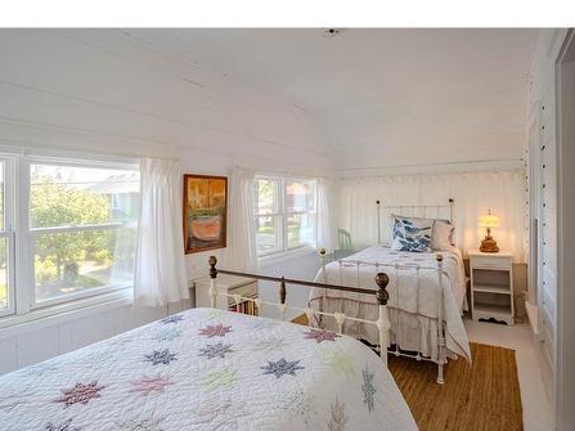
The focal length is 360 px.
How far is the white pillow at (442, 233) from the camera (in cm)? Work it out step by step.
Edge pixels: (442, 220), (442, 251)
Physical size ≈ 35.5 cm
Size in the image = 251 - 220 = 31 px
Depth = focal length * physical size / size in the image = 360 * 35.5 / 31 = 412.3 cm
